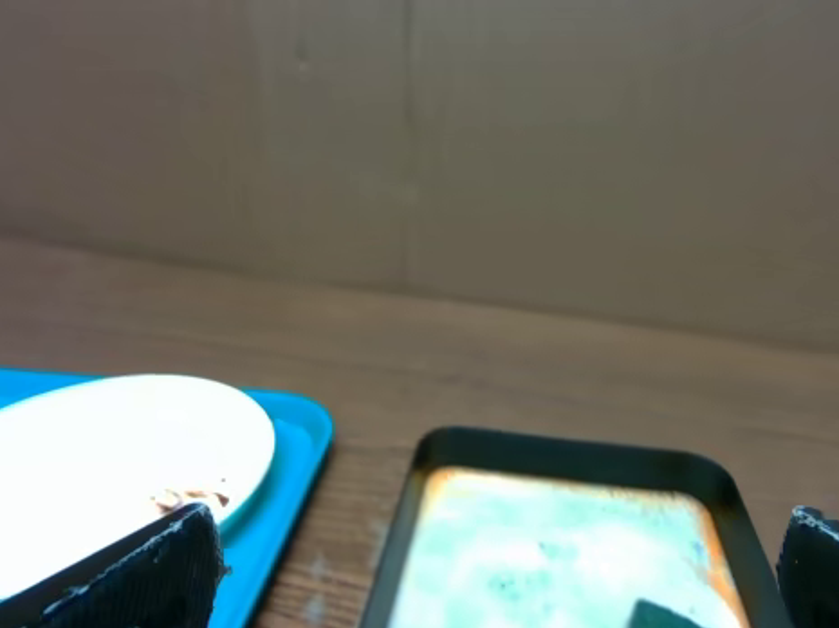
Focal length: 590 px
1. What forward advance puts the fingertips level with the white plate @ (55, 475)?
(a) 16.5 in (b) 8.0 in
b
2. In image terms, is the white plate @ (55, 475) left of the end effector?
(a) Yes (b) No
a
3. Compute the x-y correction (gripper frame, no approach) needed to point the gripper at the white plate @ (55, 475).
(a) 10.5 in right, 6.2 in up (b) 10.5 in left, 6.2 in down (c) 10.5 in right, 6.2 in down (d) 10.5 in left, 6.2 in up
b
